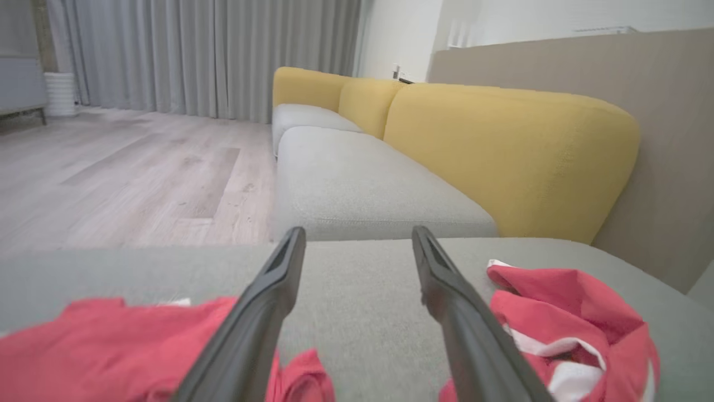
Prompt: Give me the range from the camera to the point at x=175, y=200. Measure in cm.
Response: 123.9

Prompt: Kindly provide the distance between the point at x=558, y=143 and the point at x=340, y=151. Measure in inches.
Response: 26.2

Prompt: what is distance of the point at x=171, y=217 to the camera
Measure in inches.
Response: 43.6

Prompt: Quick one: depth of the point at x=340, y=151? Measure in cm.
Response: 101.0

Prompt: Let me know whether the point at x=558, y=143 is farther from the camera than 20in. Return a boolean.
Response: True

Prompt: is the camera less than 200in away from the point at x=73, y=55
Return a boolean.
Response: True

